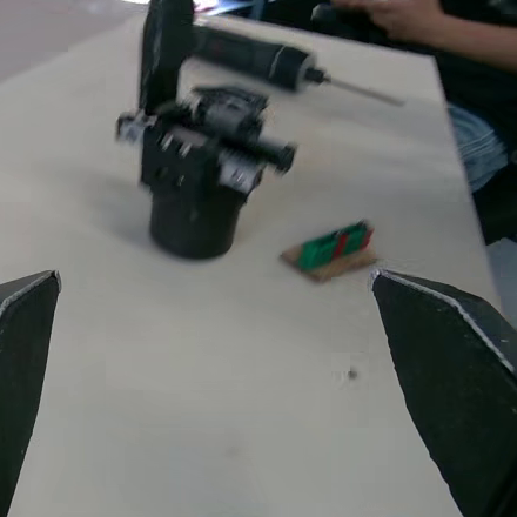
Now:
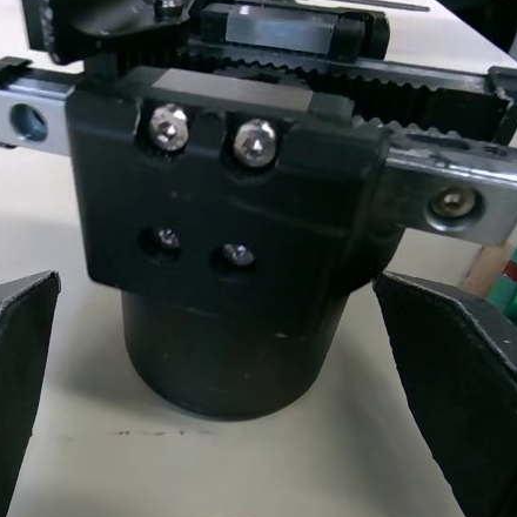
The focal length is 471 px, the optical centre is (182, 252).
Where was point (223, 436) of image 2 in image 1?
[185, 270]
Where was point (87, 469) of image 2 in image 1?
[132, 266]
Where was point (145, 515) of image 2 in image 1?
[149, 282]
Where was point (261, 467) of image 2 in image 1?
[195, 281]
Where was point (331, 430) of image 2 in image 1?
[227, 277]
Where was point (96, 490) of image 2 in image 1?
[134, 272]
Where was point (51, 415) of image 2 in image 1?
[123, 249]
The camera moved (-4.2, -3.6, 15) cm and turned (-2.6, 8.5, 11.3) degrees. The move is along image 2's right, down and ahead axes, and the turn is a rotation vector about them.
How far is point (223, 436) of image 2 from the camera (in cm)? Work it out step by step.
In image 1: (185, 270)
Lens distortion: small
With the camera's turn undone = (185, 270) rotated by (2.6, -8.5, -11.3) degrees = (117, 255)
Shift in y = 255 - 436 = -181 px
Pixels from centre = 255 - 252 = 3 px
Depth = (focal length * move down - pixels from centre * move ahead) / shift = (471 * (-3.6) - 3 * 15) / (-181) = (-1695.6 - 45) / (-181) = -1740.6 / (-181) = 9.6 cm
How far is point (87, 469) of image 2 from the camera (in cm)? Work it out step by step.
In image 1: (132, 266)
Lens distortion: small
With the camera's turn undone = (132, 266) rotated by (2.6, -8.5, -11.3) degrees = (62, 262)
Shift in y = 262 - 469 = -207 px
Pixels from centre = 262 - 252 = 10 px
Depth = (focal length * move down - pixels from centre * move ahead) / shift = (471 * (-3.6) - 10 * 15) / (-207) = (-1695.6 - 150) / (-207) = -1845.6 / (-207) = 8.9 cm
